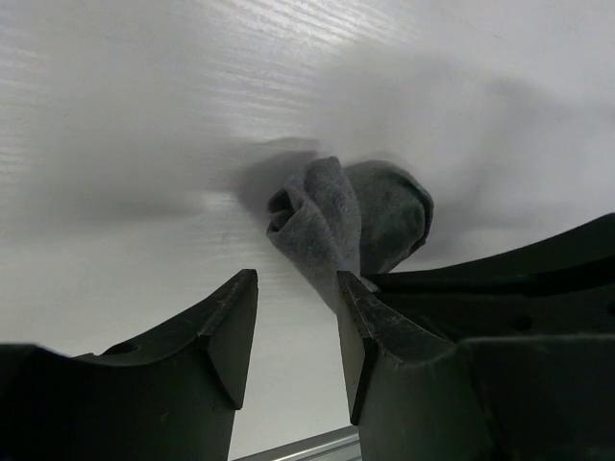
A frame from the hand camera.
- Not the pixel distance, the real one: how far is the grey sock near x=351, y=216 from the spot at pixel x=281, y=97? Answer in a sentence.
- The straight-line distance between the grey sock near x=351, y=216 and the spot at pixel x=281, y=97 is 6.1 centimetres.
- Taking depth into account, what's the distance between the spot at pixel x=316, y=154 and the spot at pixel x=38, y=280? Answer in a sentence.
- The straight-line distance between the spot at pixel x=316, y=154 and the spot at pixel x=38, y=280 is 13.5 centimetres.
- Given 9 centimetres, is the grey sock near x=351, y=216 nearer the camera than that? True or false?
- false
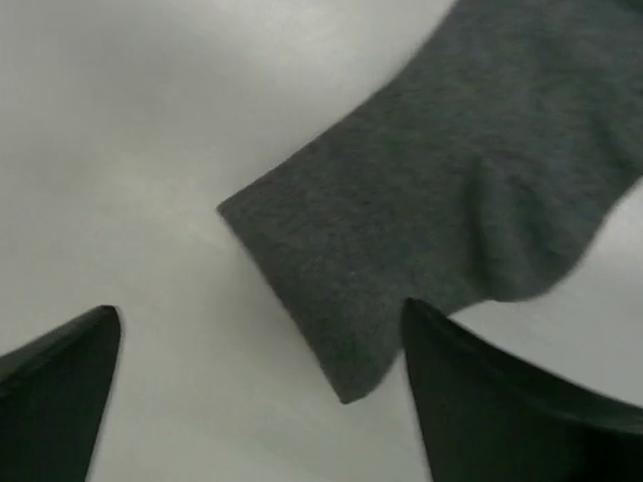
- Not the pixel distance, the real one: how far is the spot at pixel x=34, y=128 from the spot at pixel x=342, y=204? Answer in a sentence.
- The straight-line distance between the spot at pixel x=34, y=128 and the spot at pixel x=342, y=204 is 12.6 centimetres.
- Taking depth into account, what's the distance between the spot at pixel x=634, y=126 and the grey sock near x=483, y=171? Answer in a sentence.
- The straight-line distance between the spot at pixel x=634, y=126 and the grey sock near x=483, y=171 is 5.2 centimetres.
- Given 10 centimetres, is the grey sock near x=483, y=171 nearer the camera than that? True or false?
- false
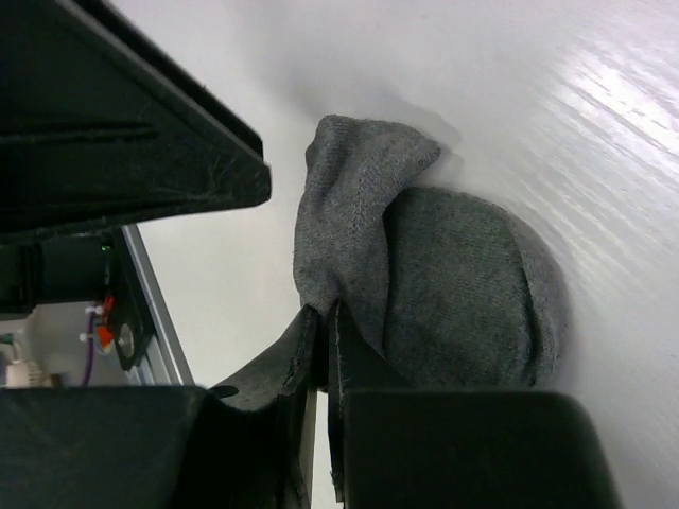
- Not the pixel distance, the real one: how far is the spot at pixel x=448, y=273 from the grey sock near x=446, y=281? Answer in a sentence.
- The straight-line distance between the spot at pixel x=448, y=273 and the grey sock near x=446, y=281 is 0.3 centimetres.
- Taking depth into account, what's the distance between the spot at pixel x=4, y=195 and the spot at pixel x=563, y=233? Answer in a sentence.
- The straight-line distance between the spot at pixel x=4, y=195 and the spot at pixel x=563, y=233 is 15.0 centimetres.
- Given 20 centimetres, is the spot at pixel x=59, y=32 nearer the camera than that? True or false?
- true
